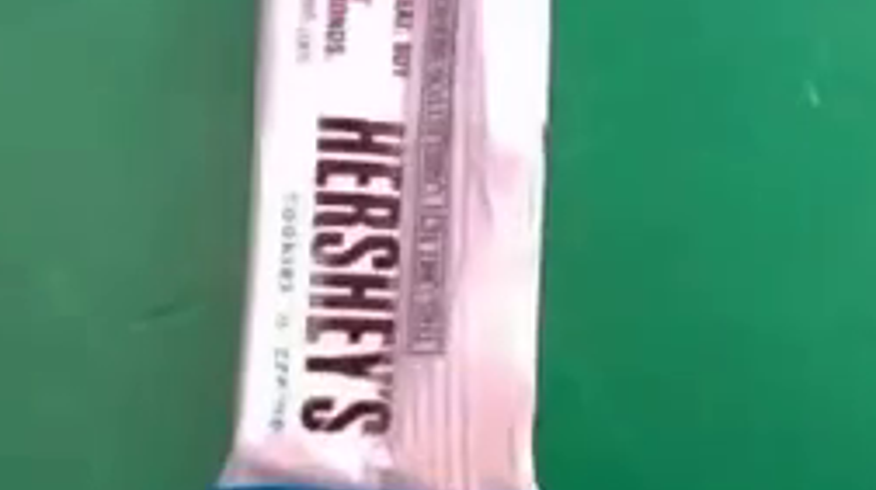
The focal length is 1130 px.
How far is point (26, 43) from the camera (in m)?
0.12
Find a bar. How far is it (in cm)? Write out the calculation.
Location: (391, 189)
Edges: (255, 185), (540, 194)
Apparent size = sqrt((540 - 255)**2 + (194 - 185)**2) = 285 px
Physical size ~ 2.7 cm
Depth = focal length * physical size / apparent size = 1130 * 2.7 / 285 = 10.7 cm
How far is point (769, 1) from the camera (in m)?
0.11
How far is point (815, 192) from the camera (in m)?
0.11
